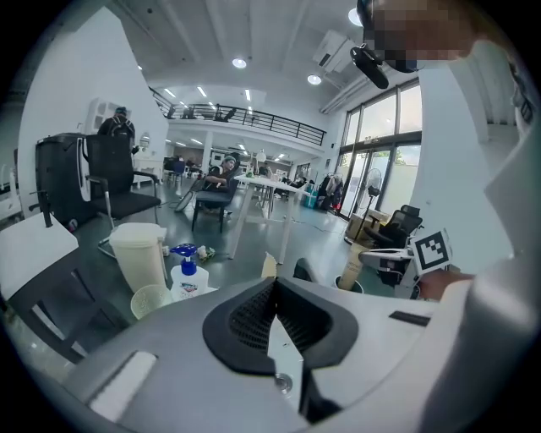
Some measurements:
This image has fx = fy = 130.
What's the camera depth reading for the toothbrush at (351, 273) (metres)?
0.28 m
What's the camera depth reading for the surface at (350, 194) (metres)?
3.82 m
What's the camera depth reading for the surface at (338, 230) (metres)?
2.73 m
